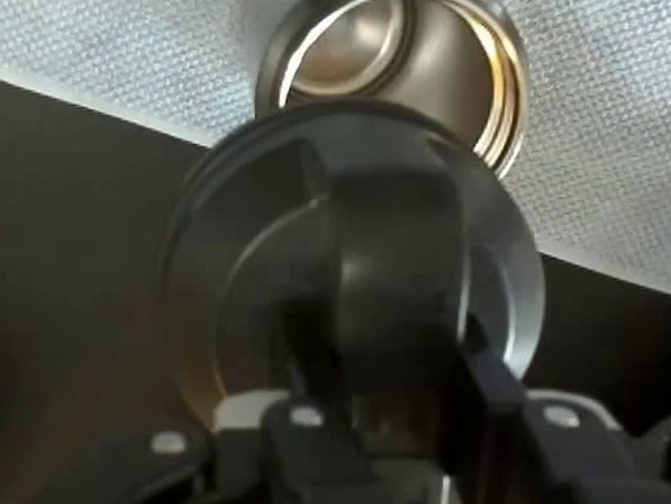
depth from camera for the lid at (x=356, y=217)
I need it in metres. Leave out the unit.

0.155

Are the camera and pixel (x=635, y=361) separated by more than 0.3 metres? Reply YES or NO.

YES.

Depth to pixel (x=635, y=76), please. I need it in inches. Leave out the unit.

21.0

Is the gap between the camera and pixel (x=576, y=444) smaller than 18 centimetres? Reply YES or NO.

YES.

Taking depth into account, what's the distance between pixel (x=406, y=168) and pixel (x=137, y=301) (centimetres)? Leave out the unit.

39.8

